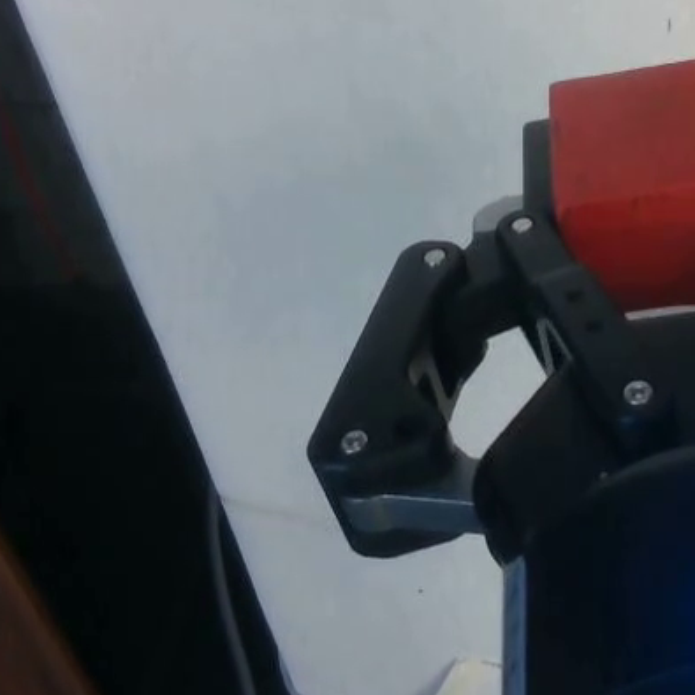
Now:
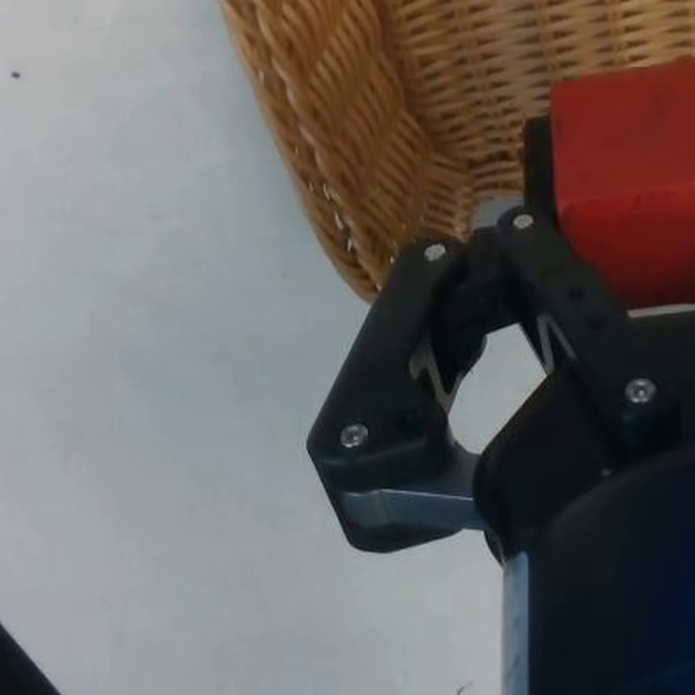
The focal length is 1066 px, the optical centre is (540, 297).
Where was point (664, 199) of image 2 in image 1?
moved
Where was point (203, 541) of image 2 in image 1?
[351, 194]
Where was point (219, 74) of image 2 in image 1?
out of view
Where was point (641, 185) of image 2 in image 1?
moved
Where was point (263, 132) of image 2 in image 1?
out of view
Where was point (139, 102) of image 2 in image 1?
out of view
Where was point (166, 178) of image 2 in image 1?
out of view
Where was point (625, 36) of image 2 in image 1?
out of view
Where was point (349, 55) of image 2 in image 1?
out of view
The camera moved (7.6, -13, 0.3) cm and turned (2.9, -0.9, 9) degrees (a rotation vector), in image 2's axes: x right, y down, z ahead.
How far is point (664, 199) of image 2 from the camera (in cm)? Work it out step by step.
Same point in image 1: it moved, so can't triangulate
Estimated depth ≈ 18.2 cm
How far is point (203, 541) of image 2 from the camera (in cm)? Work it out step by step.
Same point in image 1: (351, 194)
Lens distortion: small
With the camera's turn undone = (351, 194) rotated by (-2.9, 0.9, -9) degrees = (359, 278)
Disparity in y = 278 − 541 = -263 px
Pixels from centre = 278 − 297 = -19 px
Depth = (focal length × move down − pixels from centre × move ahead) ÷ disparity = (1066 × (-13) − (-19) × 0.3) ÷ (-263) = (-13858 − (-5.7)) ÷ (-263) = -13852.3 ÷ (-263) = 52.7 cm
